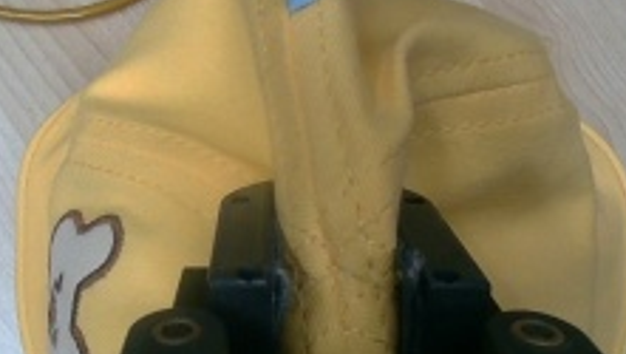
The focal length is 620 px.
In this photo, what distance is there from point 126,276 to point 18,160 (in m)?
0.165

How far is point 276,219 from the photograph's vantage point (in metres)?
0.094

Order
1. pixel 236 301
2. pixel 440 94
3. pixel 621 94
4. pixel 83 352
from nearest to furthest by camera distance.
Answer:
pixel 236 301, pixel 83 352, pixel 440 94, pixel 621 94

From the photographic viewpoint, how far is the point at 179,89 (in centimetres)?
12.8

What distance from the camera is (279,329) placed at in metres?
0.079

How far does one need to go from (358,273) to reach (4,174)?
210mm

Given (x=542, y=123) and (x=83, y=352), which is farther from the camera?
(x=542, y=123)

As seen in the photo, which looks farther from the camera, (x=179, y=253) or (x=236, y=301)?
(x=179, y=253)

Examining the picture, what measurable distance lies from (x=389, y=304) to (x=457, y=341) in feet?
0.037

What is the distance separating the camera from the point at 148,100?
0.433 feet

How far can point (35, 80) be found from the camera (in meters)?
0.253

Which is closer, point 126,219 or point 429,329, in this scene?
point 429,329

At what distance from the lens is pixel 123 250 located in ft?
0.380

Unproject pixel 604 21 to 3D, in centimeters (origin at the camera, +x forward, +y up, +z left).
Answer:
(29.8, 7.1, -13.3)

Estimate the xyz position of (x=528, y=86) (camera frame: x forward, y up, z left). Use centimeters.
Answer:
(13.7, 1.9, -4.5)

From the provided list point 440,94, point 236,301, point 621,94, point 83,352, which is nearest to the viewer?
point 236,301

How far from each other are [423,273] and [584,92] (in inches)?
9.55

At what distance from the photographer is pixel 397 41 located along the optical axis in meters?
0.114

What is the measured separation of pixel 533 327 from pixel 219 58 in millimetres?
77

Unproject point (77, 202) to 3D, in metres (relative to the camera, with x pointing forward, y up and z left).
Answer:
(0.133, -0.006, 0.052)

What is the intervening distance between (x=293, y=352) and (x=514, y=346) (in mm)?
30

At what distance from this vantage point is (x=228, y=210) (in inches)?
3.85

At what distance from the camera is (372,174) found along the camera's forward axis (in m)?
0.090
